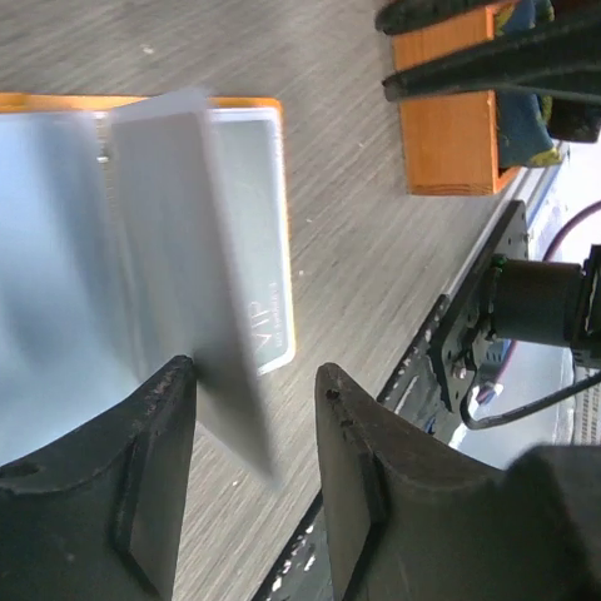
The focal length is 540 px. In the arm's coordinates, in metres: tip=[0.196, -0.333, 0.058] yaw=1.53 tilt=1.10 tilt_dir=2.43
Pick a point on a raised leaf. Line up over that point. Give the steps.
Raised leaf: at (183, 251)
Going straight down, the gripper lands at: (163, 352)
Gap right in the image: about -0.022 m, after correcting for the viewing angle (in raw pixels, the point is right of the landing spot)
Gap up in the image: about 0.032 m
Image right, in the arm's axes = (cos(yaw), sin(yaw)) = (cos(1.53), sin(1.53)) = (0.041, 0.999)
Image up, in the arm's axes = (-sin(yaw), cos(yaw)) = (-0.999, 0.041)
Move = gap right * image right + gap up * image up = -0.022 * (0.041, 0.999) + 0.032 * (-0.999, 0.041) = (-0.033, -0.021) m
Target = tip + move = (0.196, -0.333) + (-0.033, -0.021) = (0.163, -0.354) m
Length of the move = sqrt((-0.033)^2 + (-0.021)^2) = 0.039 m
Lined up before moving (within 0.02 m)? 0.039 >= 0.02, so no
